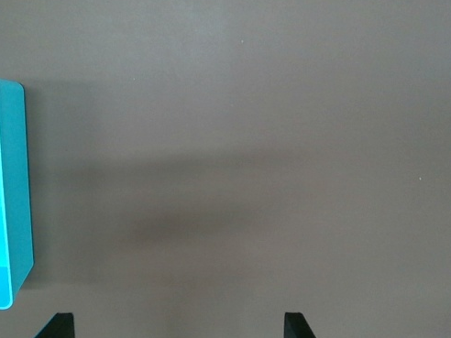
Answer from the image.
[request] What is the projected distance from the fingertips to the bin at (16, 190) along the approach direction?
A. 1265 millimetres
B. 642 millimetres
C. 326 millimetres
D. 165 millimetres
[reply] C
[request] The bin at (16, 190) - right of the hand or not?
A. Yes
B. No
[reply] B
